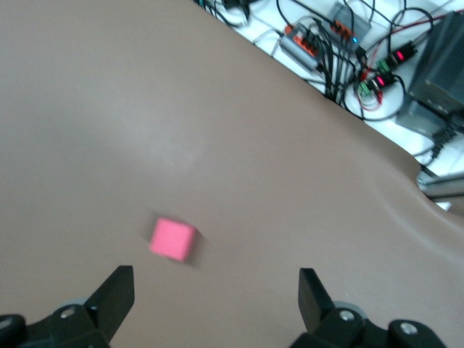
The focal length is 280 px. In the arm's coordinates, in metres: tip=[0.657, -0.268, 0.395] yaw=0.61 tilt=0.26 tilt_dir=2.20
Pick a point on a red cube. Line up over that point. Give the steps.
Red cube: pixel (172, 239)
Where the gripper would land: (231, 243)
Gap right in the picture: about -0.104 m
Gap up in the picture: about 0.012 m
Picture right, in the arm's axes = (cos(yaw), sin(yaw)) = (cos(0.61), sin(0.61)) = (0.820, 0.573)
Picture up, in the arm's axes = (-sin(yaw), cos(yaw)) = (-0.573, 0.820)
Move = gap right * picture right + gap up * picture up = -0.104 * (0.820, 0.573) + 0.012 * (-0.573, 0.820) = (-0.092, -0.050) m
Goal = tip + move = (0.657, -0.268) + (-0.092, -0.050) = (0.565, -0.318) m
Distance to move = sqrt((-0.092)^2 + (-0.050)^2) = 0.105 m
Lined up to begin with (within 0.02 m)? 0.105 >= 0.02, so no
